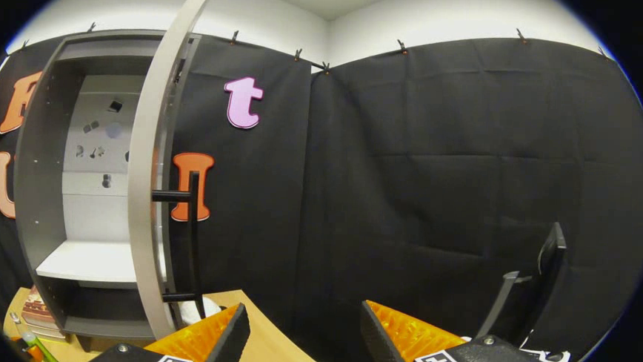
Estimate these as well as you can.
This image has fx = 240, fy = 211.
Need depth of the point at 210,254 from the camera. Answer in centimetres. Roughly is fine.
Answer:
~42 cm
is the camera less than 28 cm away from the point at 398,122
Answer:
nope
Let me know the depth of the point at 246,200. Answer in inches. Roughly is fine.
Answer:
~19 in
